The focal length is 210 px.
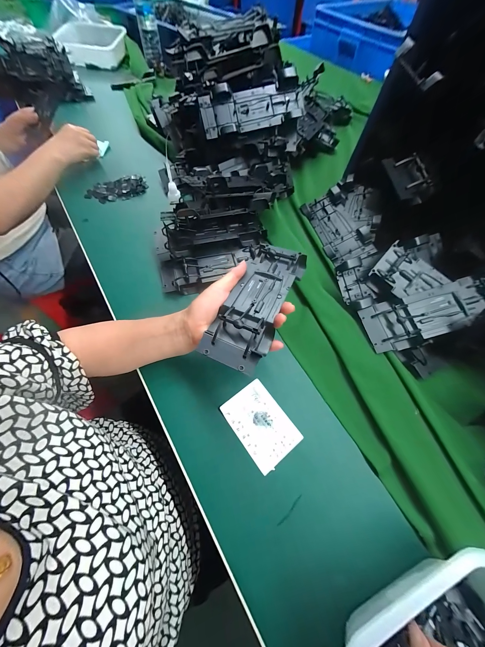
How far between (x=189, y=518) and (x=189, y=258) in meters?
0.427

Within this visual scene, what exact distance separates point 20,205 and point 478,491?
2.920 ft

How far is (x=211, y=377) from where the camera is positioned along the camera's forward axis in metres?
0.315

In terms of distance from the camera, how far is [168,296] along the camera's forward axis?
0.372 meters

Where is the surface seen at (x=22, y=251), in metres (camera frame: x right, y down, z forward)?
(-0.616, -0.201, 0.594)

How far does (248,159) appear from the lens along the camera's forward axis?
1.460ft

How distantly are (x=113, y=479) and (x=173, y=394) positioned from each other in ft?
0.352

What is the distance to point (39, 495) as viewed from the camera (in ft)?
0.552

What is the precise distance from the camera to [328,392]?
1.020 ft

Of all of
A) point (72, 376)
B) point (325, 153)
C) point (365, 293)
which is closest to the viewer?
point (72, 376)

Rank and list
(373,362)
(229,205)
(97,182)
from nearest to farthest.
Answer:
(373,362)
(229,205)
(97,182)

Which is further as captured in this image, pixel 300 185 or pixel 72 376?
pixel 300 185

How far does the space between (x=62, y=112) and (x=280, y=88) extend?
77.9 cm

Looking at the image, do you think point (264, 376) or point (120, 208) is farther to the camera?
point (120, 208)

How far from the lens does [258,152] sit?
0.431 meters

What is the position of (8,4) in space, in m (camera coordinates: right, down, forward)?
(-1.064, -1.452, 0.966)

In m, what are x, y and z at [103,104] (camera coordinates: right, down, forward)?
(-0.485, -0.763, 0.738)

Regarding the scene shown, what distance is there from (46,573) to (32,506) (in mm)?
45

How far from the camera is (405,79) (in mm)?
327

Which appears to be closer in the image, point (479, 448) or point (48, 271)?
point (479, 448)

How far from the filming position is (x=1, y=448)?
0.181m

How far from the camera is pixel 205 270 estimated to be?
385 millimetres

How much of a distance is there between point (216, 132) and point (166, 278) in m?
0.295
